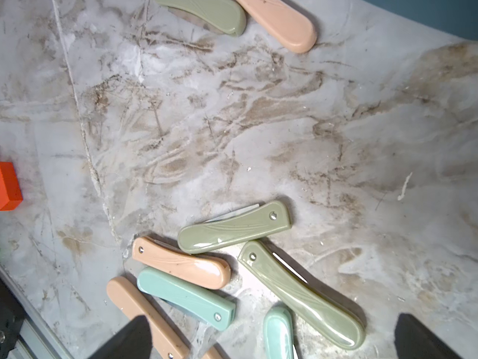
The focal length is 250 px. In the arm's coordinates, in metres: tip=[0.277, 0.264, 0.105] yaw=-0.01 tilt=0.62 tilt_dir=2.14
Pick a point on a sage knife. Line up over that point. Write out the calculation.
Sage knife: at (301, 296)
Going straight down, the gripper lands at: (321, 268)
Gap right in the image ≈ -0.012 m
Gap up in the image ≈ -0.016 m
Image right, in the arm's axes = (cos(yaw), sin(yaw)) = (cos(-0.01), sin(-0.01)) = (1.000, -0.010)
Image up, in the arm's axes = (-sin(yaw), cos(yaw)) = (0.010, 1.000)
Move = gap right * image right + gap up * image up = -0.012 * (1.000, -0.010) + (-0.016) * (0.010, 1.000) = (-0.012, -0.016) m
Target = tip + move = (0.277, 0.264) + (-0.012, -0.016) = (0.265, 0.248) m
Length of the move = sqrt((-0.012)^2 + (-0.016)^2) = 0.02000 m
Lined up before the move (within 0.02 m)? 0.02000 >= 0.02, so no
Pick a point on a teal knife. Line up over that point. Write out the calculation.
Teal knife: at (280, 350)
Going straight down, the gripper lands at: (321, 268)
Gap right in the image ≈ -0.028 m
Gap up in the image ≈ -0.055 m
Image right, in the arm's axes = (cos(yaw), sin(yaw)) = (cos(-0.01), sin(-0.01)) = (1.000, -0.010)
Image up, in the arm's axes = (-sin(yaw), cos(yaw)) = (0.010, 1.000)
Move = gap right * image right + gap up * image up = -0.028 * (1.000, -0.010) + (-0.055) * (0.010, 1.000) = (-0.029, -0.055) m
Target = tip + move = (0.277, 0.264) + (-0.029, -0.055) = (0.248, 0.209) m
Length of the move = sqrt((-0.029)^2 + (-0.055)^2) = 0.062 m
Lined up before the move (within 0.02 m)? 0.062 >= 0.02, so no
